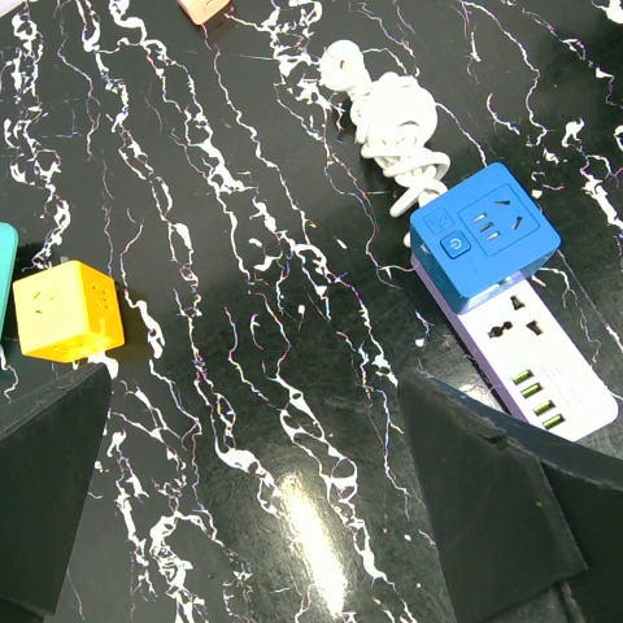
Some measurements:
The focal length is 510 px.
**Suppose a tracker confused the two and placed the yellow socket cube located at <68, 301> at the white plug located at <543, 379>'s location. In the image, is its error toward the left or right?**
right

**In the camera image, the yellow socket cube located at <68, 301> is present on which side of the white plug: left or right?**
left

